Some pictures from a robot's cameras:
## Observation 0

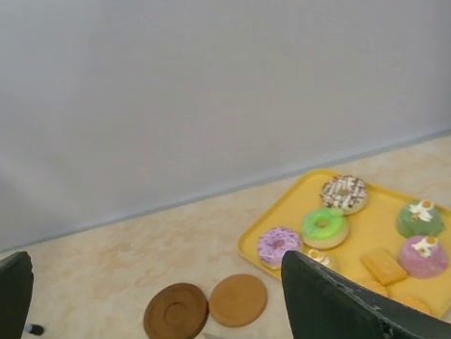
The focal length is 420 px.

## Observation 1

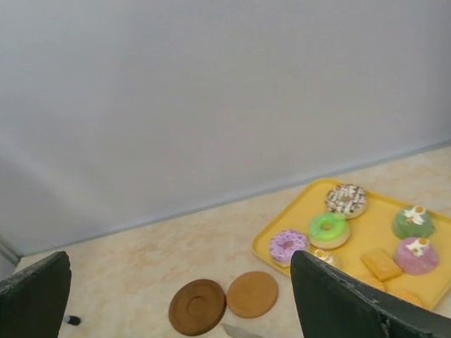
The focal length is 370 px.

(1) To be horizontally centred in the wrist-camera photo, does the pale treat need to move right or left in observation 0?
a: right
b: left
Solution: b
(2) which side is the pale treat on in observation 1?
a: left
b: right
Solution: b
